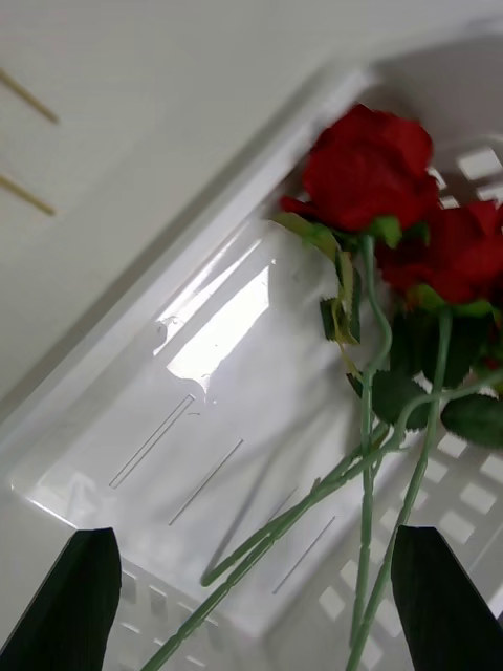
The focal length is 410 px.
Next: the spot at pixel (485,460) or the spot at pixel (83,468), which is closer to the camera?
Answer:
spot at pixel (83,468)
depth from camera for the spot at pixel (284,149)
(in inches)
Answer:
9.0
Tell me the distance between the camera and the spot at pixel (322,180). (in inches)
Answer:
8.5
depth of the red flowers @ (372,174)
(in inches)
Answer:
8.2
